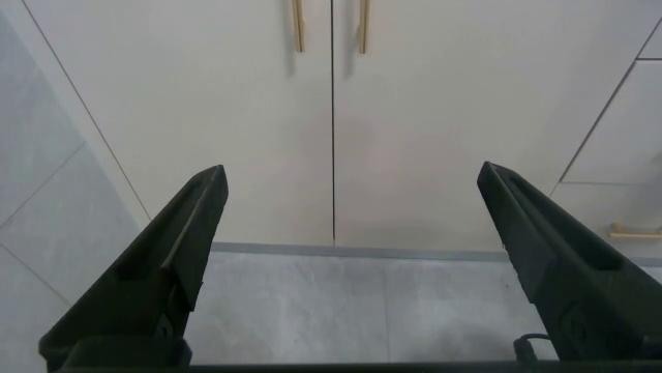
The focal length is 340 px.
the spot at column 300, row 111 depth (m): 0.499
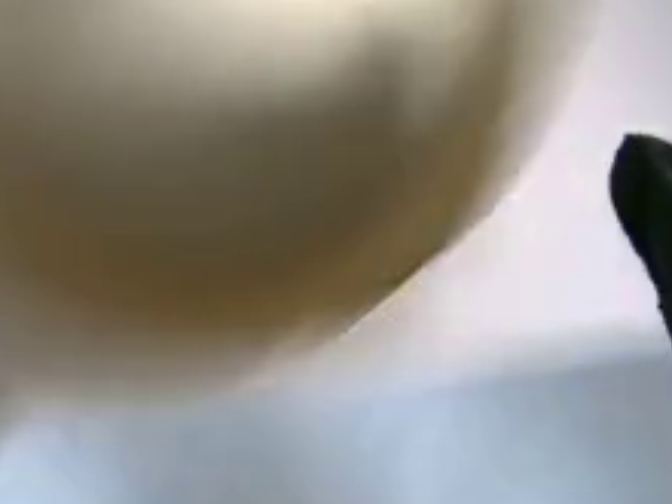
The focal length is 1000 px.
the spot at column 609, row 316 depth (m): 0.505
